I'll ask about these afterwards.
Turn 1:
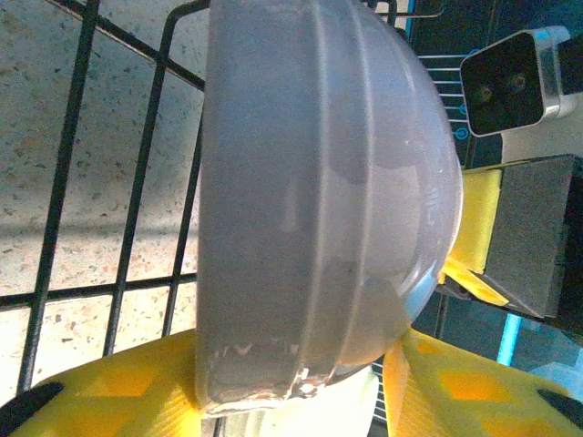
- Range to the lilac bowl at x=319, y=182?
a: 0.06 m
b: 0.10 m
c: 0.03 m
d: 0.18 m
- a
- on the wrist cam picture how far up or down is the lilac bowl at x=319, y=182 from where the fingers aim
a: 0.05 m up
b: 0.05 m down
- a
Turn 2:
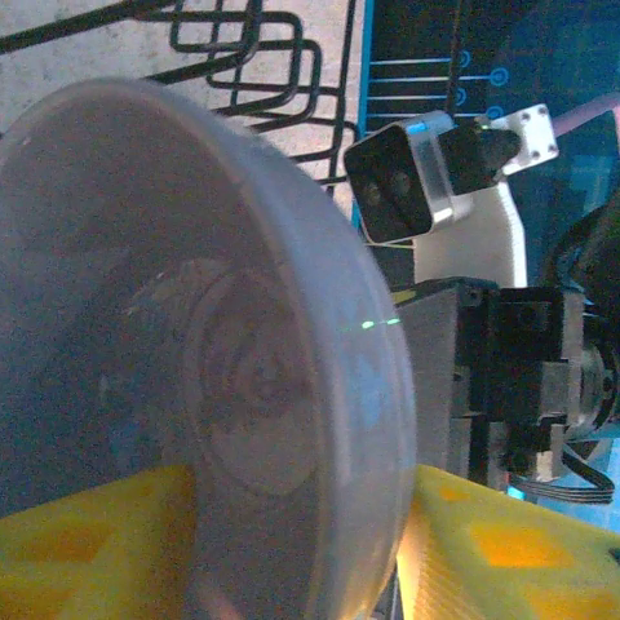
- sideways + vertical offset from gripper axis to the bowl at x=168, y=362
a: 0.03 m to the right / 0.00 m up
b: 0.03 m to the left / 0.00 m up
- b
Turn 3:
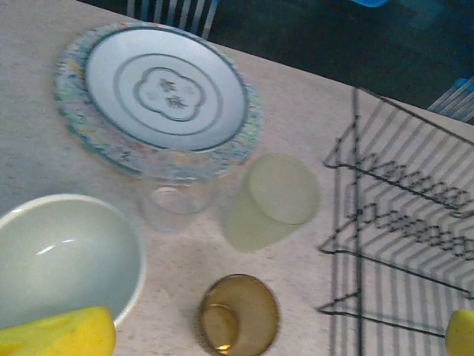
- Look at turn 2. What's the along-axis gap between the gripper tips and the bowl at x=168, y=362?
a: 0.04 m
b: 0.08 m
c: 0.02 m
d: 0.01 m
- a
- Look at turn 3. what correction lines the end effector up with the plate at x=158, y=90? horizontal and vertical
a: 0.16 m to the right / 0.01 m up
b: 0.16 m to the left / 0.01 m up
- b
